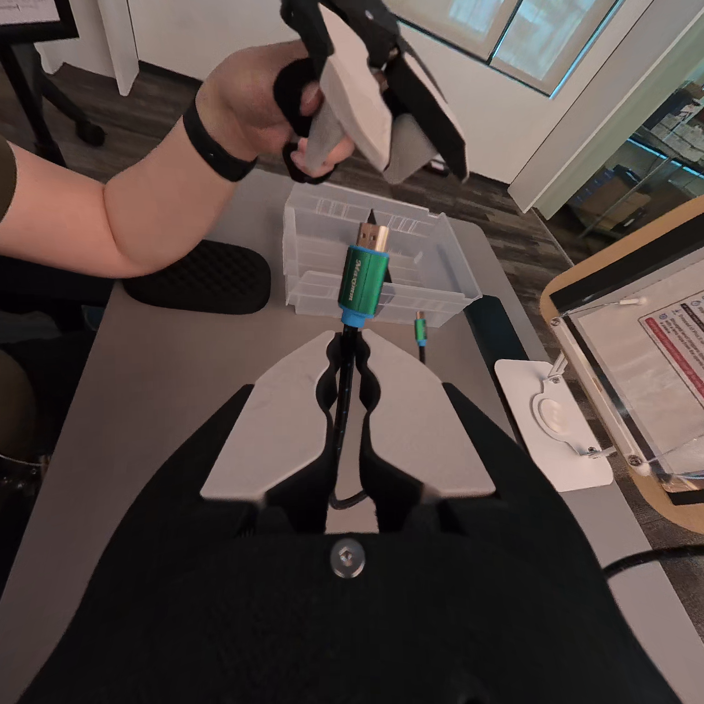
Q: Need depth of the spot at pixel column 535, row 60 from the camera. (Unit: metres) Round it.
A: 2.35 m.
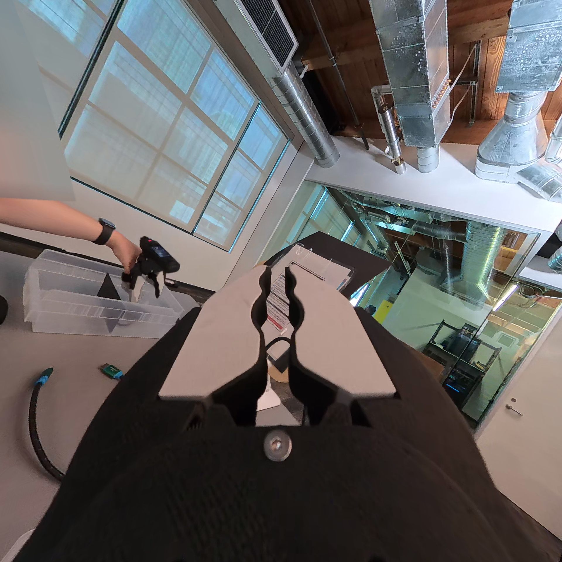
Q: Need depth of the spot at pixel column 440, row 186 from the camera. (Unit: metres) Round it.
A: 2.60 m.
